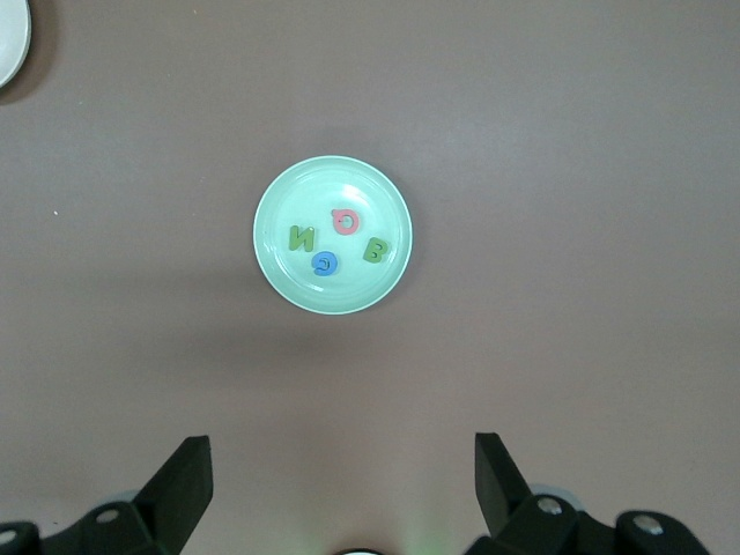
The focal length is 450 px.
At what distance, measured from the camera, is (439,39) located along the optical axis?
0.538 m

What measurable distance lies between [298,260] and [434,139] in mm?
231

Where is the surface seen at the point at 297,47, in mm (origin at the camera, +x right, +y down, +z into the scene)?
(-91, -282, 542)

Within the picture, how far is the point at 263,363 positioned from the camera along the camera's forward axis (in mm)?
614

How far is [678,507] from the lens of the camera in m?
0.645

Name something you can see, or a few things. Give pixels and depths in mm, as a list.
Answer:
- light green plate (279, 202): 567 mm

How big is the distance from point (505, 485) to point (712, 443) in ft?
2.301

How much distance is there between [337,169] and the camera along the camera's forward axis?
1.834 ft

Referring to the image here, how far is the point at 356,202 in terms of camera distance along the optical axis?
0.570 metres

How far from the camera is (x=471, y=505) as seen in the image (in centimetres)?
65.0

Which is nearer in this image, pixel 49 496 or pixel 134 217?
pixel 134 217

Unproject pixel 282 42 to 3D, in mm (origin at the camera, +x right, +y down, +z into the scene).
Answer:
(-109, -289, 541)

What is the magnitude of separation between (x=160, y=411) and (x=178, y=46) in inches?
19.04

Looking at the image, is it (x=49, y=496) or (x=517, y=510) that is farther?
(x=49, y=496)

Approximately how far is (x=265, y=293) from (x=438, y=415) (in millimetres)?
293

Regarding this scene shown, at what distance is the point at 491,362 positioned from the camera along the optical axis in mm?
609

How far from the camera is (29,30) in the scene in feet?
1.741

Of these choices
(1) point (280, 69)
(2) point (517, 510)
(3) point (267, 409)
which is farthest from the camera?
(3) point (267, 409)
